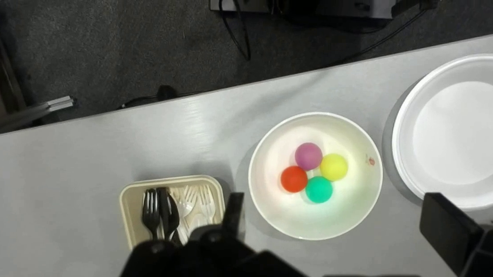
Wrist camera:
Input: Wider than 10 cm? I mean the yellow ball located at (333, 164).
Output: no
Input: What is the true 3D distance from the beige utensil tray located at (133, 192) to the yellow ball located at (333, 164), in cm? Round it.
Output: It comes to 31 cm.
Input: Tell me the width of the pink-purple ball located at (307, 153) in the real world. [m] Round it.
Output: Just about 0.04 m.
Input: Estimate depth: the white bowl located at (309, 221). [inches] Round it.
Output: I'd say 19 in.
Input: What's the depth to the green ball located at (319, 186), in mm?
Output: The depth is 482 mm.
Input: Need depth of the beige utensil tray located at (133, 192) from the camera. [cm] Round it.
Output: Depth: 51 cm.
